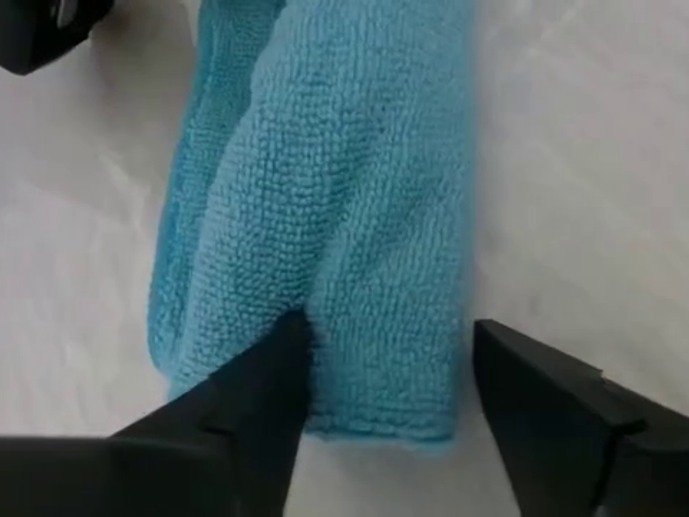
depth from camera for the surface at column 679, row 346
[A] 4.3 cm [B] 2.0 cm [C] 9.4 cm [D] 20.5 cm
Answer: C
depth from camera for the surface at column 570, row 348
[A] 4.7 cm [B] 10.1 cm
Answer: B
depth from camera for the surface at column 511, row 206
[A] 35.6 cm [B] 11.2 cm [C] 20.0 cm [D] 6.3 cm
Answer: B
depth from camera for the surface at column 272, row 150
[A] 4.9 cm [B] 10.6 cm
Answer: B
